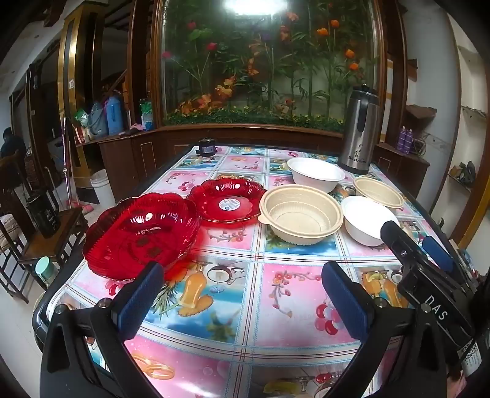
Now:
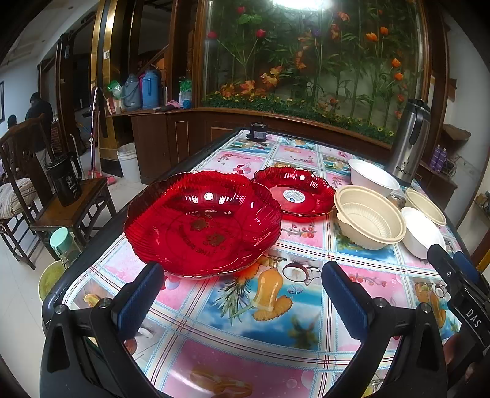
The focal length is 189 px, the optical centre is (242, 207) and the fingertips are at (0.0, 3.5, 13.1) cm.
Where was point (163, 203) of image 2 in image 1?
[116, 226]
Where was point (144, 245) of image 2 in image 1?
[102, 263]
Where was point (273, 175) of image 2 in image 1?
[209, 188]
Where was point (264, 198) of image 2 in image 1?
[194, 211]
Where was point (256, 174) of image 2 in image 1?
[193, 190]
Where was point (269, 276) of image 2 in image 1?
[195, 278]
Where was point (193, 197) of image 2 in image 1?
[137, 218]
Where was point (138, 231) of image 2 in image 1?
[96, 252]
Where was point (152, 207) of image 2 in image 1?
[107, 231]
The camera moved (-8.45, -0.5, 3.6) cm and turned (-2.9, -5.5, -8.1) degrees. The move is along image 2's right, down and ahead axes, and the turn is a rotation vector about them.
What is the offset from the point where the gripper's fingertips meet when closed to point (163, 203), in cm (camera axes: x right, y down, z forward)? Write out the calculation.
In image 1: (116, 226)
Lens distortion: too large to triangulate
Depth by eye ~ 27.3 cm
Right of the camera ~ -12.2 cm
Down from the camera ~ -0.6 cm
Offset = (right, down, depth) - fingertips = (-12.2, -0.6, 27.3) - (0.0, 3.5, 13.1) = (-12.2, -4.1, 14.2) cm
Would the fingertips close on that exact spot? no
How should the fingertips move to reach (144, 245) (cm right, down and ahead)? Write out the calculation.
In image 1: (102, 263)
Lens distortion: too large to triangulate
Depth by eye ~ 20.5 cm
Right of the camera ~ -12.0 cm
Down from the camera ~ 4.7 cm
Offset = (right, down, depth) - fingertips = (-12.0, 4.7, 20.5) - (0.0, 3.5, 13.1) = (-12.0, 1.2, 7.4) cm
Would the fingertips close on that exact spot? no
